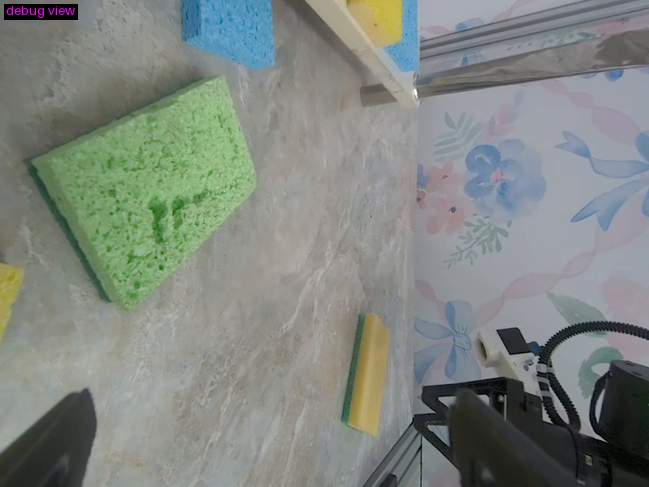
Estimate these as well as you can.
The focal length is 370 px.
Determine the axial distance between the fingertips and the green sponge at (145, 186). 10 centimetres or so.
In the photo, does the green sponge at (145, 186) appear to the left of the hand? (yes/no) Yes
